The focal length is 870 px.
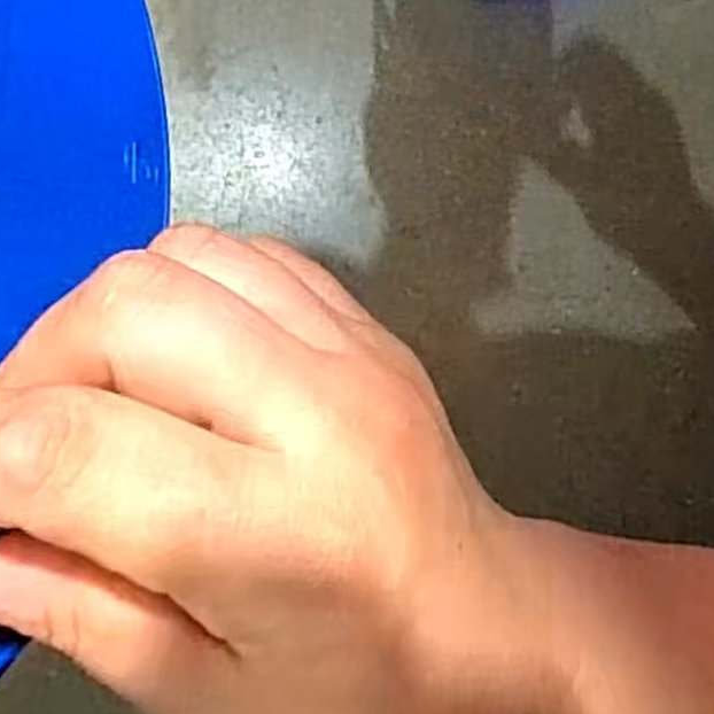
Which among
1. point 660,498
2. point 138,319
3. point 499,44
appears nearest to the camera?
point 138,319

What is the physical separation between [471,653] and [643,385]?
34.1 cm

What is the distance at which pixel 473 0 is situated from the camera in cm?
42.4

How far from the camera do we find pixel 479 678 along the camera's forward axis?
0.572 feet

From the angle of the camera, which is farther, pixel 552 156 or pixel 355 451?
pixel 552 156

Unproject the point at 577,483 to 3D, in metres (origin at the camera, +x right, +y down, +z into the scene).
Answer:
(0.124, 0.069, 0.496)

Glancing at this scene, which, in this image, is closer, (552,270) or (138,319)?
(138,319)

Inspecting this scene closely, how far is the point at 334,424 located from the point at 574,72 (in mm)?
341

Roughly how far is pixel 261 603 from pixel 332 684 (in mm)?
21

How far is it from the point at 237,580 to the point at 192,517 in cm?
1.2

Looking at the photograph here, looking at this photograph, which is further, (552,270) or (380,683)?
(552,270)

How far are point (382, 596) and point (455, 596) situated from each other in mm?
23

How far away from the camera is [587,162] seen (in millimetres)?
448

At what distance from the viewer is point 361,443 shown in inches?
6.02

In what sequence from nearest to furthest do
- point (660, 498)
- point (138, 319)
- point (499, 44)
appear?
1. point (138, 319)
2. point (499, 44)
3. point (660, 498)

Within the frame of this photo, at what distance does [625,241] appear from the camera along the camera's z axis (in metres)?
0.459

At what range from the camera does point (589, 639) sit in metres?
0.195

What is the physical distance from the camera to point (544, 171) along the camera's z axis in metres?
0.453

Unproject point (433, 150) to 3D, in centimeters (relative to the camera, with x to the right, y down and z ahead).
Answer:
(4.1, -11.1, 46.0)

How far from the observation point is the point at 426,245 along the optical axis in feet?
1.563

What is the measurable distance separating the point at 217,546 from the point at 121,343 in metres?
0.034

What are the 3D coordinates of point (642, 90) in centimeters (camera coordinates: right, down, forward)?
(14.9, -13.9, 42.8)

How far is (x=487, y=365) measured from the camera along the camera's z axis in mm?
487
